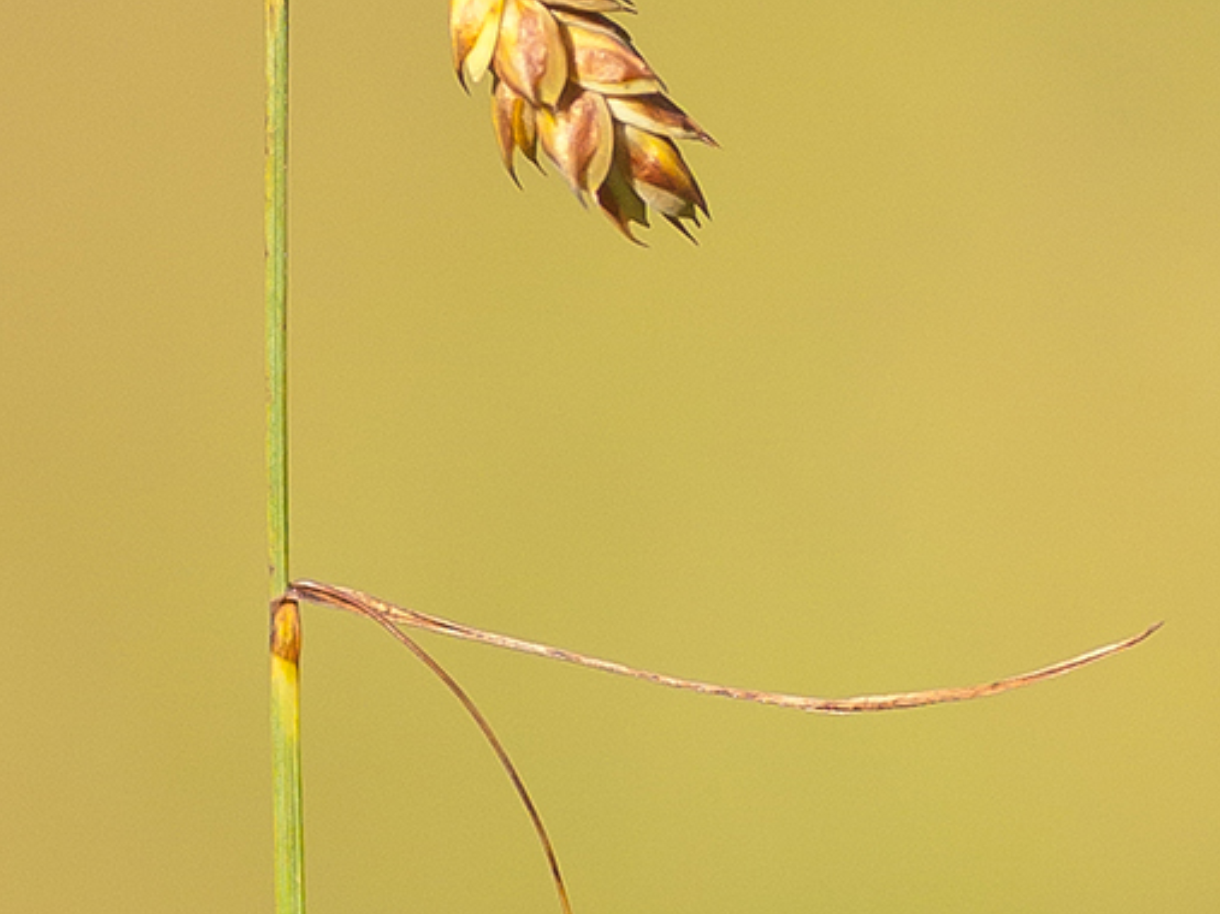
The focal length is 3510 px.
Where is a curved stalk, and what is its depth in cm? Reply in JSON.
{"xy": [701, 684], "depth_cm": 10.2}
